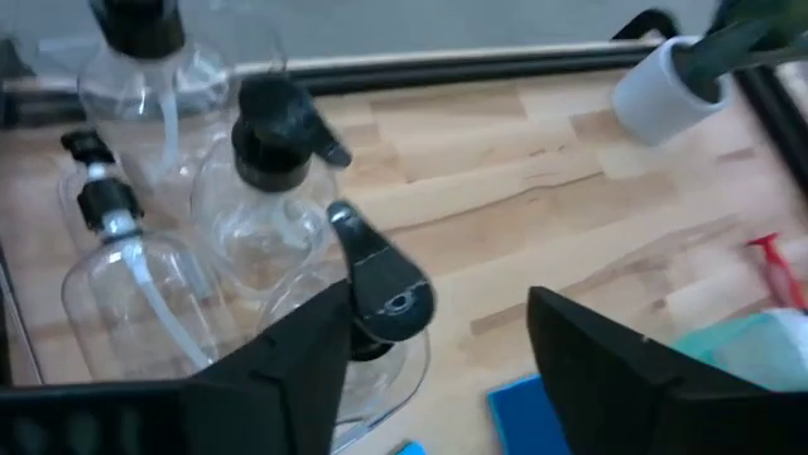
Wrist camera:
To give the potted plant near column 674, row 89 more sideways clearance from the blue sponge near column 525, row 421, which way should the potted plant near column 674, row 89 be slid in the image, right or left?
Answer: right
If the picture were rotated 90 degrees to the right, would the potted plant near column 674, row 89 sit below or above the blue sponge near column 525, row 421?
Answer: below
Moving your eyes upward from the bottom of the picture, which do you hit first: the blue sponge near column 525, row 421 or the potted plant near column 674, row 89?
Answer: the blue sponge
